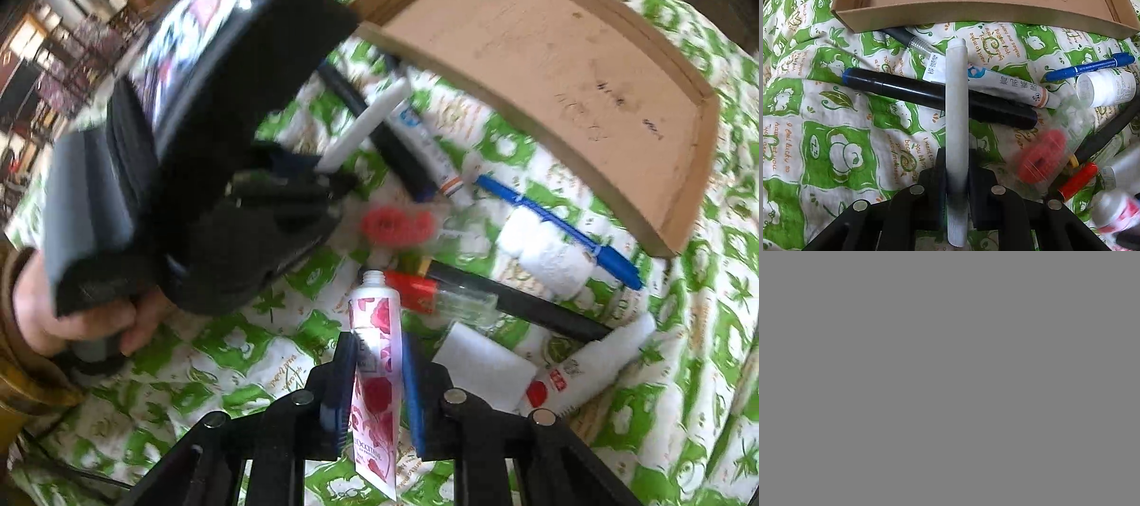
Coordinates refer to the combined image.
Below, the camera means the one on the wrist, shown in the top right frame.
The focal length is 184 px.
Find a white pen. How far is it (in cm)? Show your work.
Position in the image: (956, 109)
Endpoints: (945, 143), (968, 143)
Size in the image = 968 - 945 = 23 px
True size ≈ 1.2 cm
Distance = focal length · true size / size in the image = 184 · 1.2 / 23 = 9.6 cm
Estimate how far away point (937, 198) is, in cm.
7.2
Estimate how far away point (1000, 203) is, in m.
0.066
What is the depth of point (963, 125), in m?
0.093
